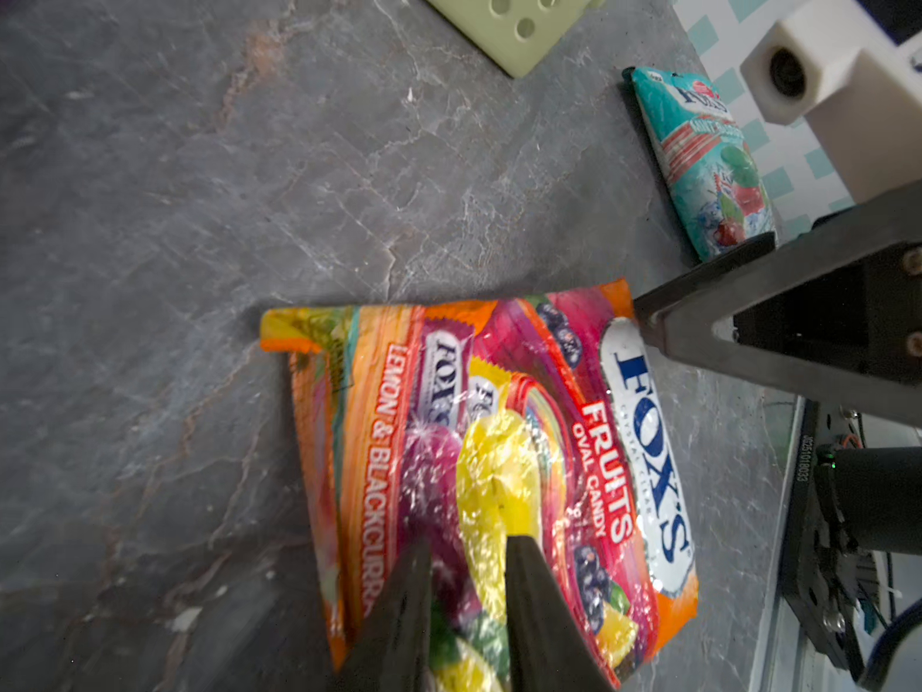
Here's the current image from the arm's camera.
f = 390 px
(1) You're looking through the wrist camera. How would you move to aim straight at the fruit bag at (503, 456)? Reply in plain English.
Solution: I'd say 0.01 m to the right and 0.01 m up.
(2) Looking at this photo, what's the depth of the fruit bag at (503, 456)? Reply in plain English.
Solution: About 0.11 m from the camera.
